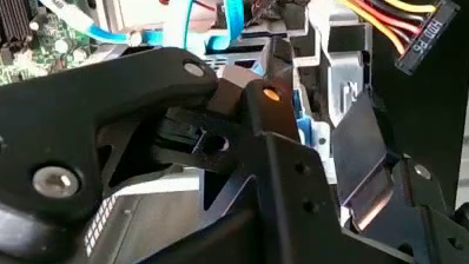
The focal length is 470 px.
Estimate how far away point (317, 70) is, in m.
0.195
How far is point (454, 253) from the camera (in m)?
0.092
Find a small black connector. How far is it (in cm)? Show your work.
Pixel: (435, 25)
Edge pixels: (404, 72), (450, 1)
Size in the image = sqrt((450 - 404)**2 + (72 - 1)**2) = 85 px
Actual size ~ 2.4 cm
Distance = focal length * actual size / size in the image = 470 * 2.4 / 85 = 13.3 cm
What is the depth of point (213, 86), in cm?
11.3
